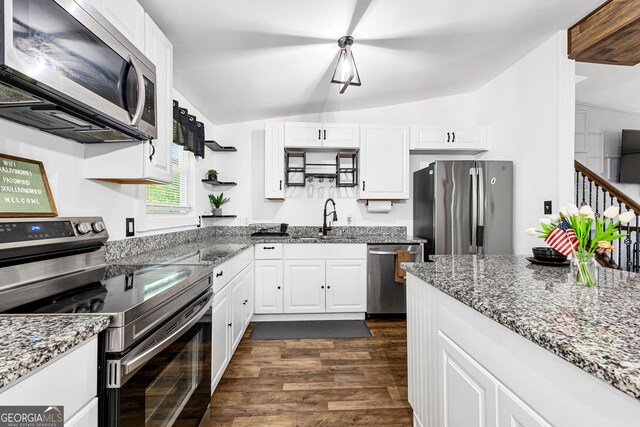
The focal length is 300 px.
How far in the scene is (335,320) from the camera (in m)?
3.27

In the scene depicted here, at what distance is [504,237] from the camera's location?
3.07m

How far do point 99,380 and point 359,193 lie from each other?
3040mm

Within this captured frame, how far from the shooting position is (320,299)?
322 centimetres

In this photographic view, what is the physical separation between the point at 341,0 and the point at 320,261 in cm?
230

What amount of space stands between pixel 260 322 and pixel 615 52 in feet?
13.1

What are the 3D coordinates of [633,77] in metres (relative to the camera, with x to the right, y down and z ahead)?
(3.67, -1.59, 3.48)

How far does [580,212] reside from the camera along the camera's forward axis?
1.17m

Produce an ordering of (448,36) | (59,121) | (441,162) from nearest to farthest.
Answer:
(59,121) < (448,36) < (441,162)

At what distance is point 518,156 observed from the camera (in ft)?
9.96

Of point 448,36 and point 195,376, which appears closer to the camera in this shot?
point 195,376

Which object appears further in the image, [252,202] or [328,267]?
[252,202]

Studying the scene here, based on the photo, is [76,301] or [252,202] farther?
[252,202]

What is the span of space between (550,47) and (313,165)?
8.32ft

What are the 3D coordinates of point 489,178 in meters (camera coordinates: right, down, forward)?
(1.75, -0.36, 3.07)

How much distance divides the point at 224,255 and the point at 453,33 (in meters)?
2.45

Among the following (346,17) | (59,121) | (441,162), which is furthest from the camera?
(441,162)

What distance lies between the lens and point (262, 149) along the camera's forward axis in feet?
12.6

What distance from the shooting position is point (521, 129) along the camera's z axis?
2979 mm

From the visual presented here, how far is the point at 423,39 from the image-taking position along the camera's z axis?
2.39m

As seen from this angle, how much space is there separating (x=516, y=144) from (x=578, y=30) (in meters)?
1.01

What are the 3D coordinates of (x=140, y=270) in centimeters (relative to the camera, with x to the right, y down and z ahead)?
(-89, 28, 148)

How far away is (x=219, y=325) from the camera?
195 cm
